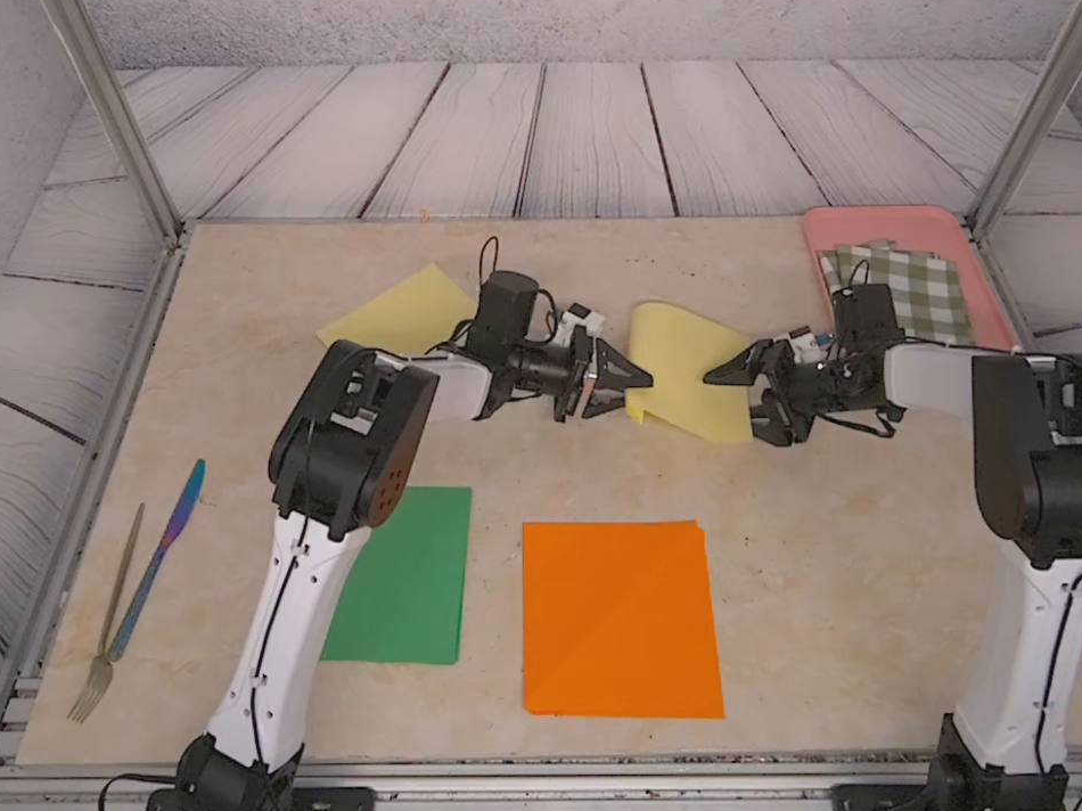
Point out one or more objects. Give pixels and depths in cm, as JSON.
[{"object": "iridescent blue knife", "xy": [183, 512], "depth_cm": 94.9}]
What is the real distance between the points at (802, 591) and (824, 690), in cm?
9.7
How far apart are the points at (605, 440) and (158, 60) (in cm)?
72.2
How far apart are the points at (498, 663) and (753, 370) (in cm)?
40.4
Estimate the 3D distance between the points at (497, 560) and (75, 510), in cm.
50.2
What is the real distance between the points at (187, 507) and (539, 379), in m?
0.413
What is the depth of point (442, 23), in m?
1.039
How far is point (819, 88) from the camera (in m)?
1.114
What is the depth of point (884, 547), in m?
0.929
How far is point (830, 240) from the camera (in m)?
1.199
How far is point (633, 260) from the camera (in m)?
1.193
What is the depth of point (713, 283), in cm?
116.8
